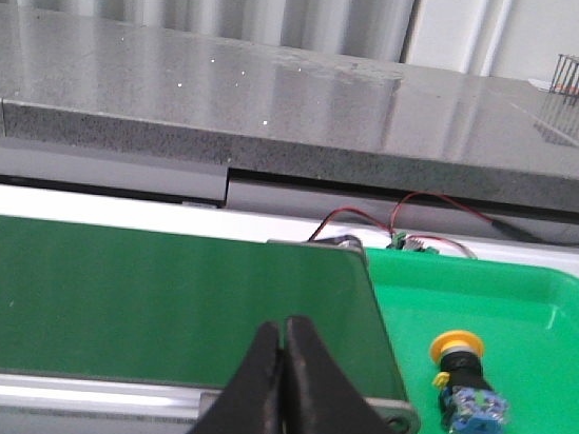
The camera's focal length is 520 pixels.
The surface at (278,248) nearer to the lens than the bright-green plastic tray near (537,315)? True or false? True.
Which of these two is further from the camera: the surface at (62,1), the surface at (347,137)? surface at (62,1)
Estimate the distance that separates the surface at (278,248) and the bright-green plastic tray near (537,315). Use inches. 10.2
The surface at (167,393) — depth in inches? 10.4
